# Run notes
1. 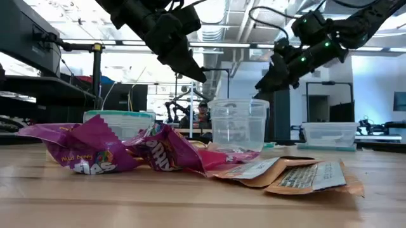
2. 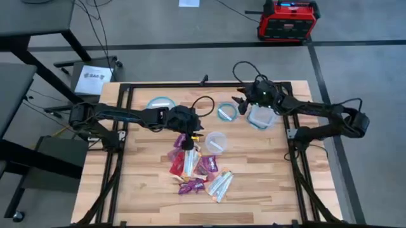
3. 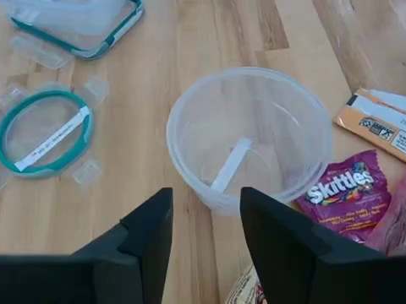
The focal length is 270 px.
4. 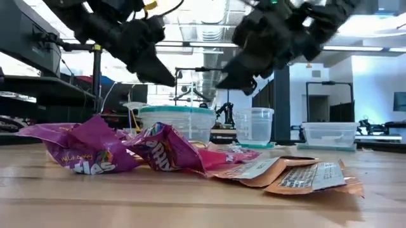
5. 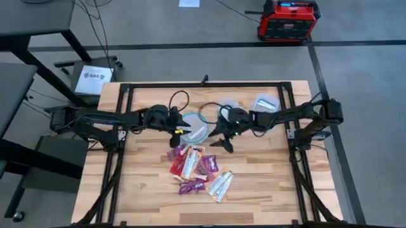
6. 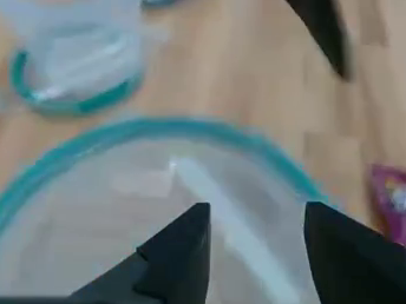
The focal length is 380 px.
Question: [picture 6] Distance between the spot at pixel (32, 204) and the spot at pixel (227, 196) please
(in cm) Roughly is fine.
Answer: Around 13 centimeters.

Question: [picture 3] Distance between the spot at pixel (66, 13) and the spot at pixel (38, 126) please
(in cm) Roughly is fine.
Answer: About 17 centimeters apart.

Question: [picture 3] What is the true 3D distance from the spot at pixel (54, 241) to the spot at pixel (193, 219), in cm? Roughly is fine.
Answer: Straight line: 13 centimeters.

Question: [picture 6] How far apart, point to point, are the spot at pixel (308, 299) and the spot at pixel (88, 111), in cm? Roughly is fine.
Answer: Close to 22 centimeters.

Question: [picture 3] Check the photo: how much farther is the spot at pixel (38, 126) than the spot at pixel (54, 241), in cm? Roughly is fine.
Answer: Close to 5 centimeters.

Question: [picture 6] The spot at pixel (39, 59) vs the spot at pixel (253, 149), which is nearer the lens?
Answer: The spot at pixel (253, 149) is closer.

